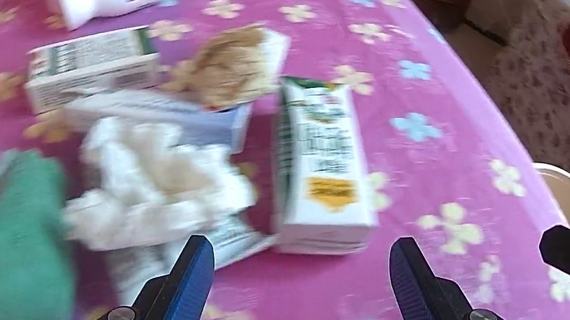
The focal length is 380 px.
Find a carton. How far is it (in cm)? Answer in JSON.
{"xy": [324, 212], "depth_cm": 18.8}
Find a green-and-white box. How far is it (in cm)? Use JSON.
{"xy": [107, 60], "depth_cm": 24.3}
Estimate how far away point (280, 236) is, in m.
0.19
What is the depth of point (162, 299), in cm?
8.5
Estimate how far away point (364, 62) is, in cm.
35.7
